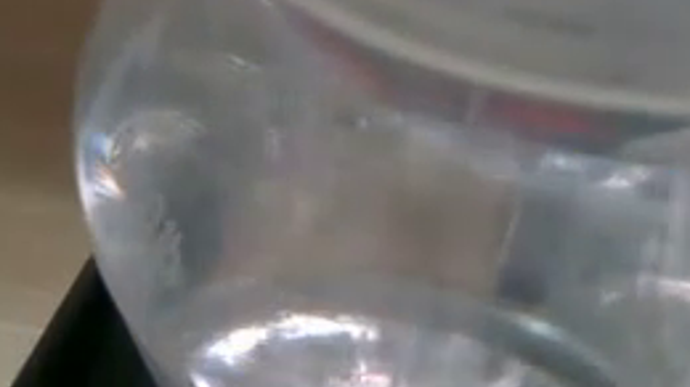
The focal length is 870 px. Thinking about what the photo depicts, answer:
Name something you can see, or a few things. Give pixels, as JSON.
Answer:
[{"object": "bottle", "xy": [537, 213]}]

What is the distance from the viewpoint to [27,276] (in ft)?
1.405

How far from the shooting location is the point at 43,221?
449 millimetres

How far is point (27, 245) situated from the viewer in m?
0.438

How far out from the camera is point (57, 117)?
49.0 cm
